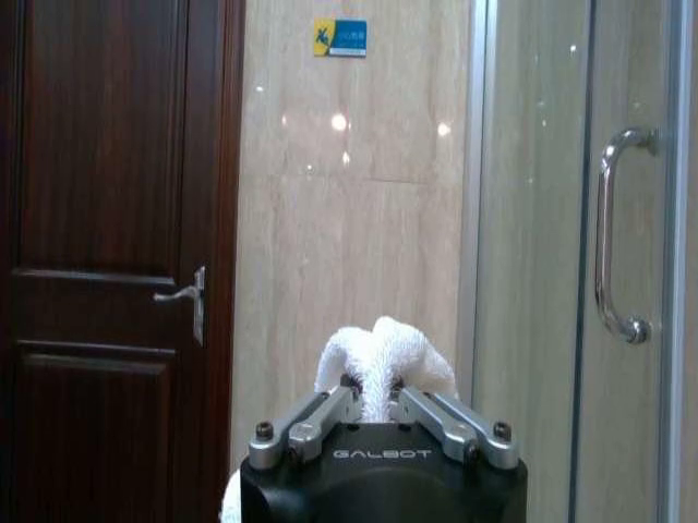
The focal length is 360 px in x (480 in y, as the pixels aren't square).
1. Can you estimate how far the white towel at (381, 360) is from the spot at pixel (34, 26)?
Roughly 1193 millimeters.
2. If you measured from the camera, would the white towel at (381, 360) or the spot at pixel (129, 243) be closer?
The white towel at (381, 360).
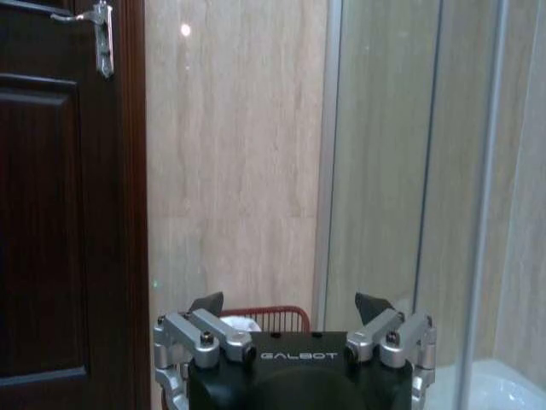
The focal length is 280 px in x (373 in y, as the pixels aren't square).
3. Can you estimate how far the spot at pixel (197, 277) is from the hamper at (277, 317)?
Roughly 247 millimeters.
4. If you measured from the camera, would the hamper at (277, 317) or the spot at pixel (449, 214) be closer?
The spot at pixel (449, 214).
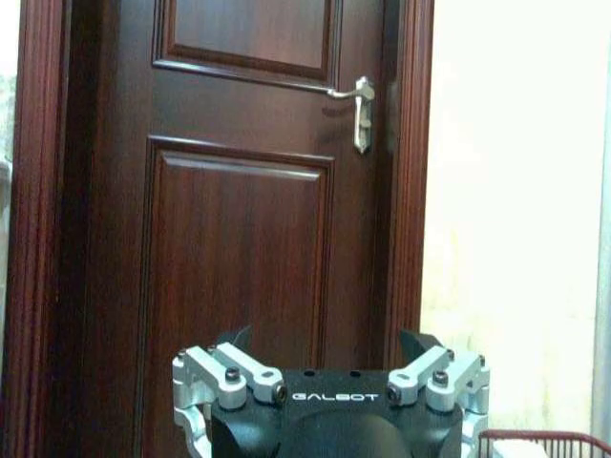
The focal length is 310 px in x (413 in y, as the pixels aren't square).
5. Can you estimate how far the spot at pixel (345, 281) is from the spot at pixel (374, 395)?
Roughly 647 millimeters.
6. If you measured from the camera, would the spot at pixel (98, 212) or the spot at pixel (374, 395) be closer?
The spot at pixel (374, 395).
